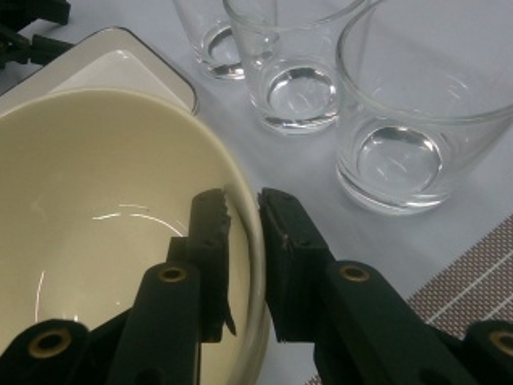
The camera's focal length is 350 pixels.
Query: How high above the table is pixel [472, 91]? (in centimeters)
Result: 5
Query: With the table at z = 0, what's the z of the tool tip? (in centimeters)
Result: 9
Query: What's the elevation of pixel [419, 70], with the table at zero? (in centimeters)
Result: 4
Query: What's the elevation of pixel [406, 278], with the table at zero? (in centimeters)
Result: 0
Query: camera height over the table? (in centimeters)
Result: 19
